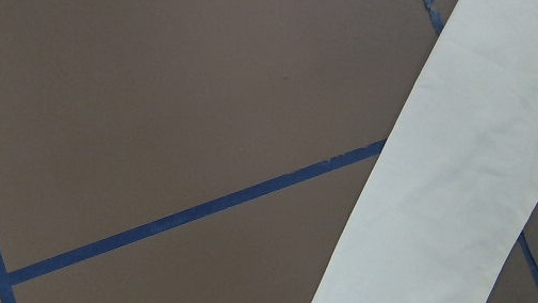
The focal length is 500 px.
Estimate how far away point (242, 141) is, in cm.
39.0
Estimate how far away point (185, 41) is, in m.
0.40
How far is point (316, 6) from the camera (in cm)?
41.0
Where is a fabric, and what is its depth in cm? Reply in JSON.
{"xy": [482, 134], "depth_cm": 41.2}
